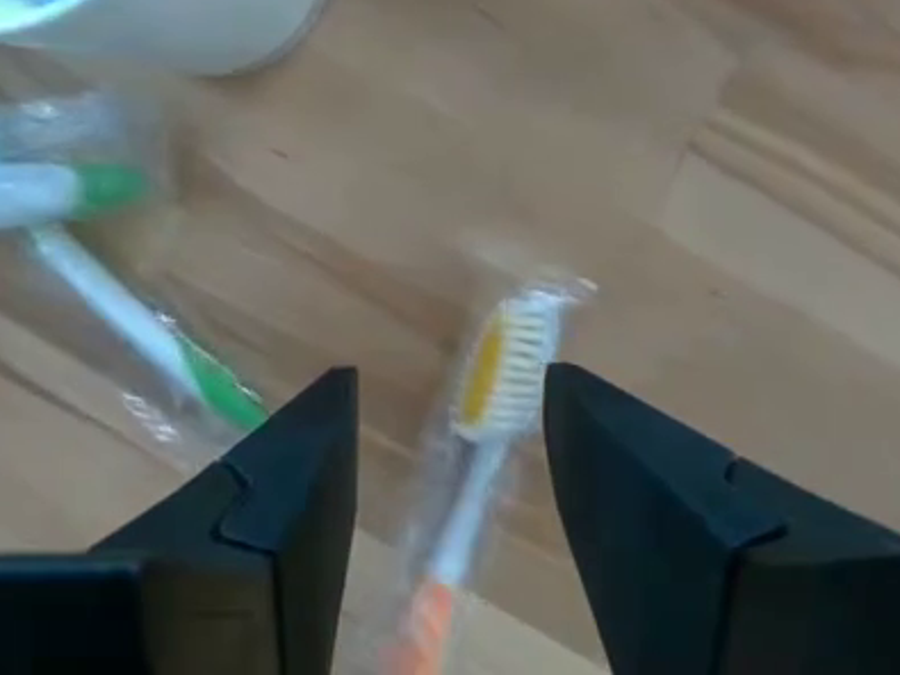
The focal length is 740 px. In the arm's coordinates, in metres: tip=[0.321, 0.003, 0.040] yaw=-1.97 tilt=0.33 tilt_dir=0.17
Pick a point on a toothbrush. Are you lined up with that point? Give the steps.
Toothbrush: at (502, 388)
Spot straight below the gripper: (483, 336)
Gap right in the picture ≈ 0.004 m
Gap up in the picture ≈ -0.009 m
Picture right, in the arm's axes = (cos(yaw), sin(yaw)) = (cos(-1.97), sin(-1.97)) = (-0.389, -0.921)
Picture up, in the arm's axes = (-sin(yaw), cos(yaw)) = (0.921, -0.389)
Move = gap right × picture right + gap up × picture up = 0.004 × (-0.389, -0.921) + (-0.009) × (0.921, -0.389) = (-0.010, 0.000) m
Goal = tip + move = (0.321, 0.003) + (-0.010, 0.000) = (0.311, 0.003) m
Length of the move = √((-0.010)² + 0.000²) = 0.010 m
Lined up (within 0.02 m)? 0.010 < 0.02, so yes
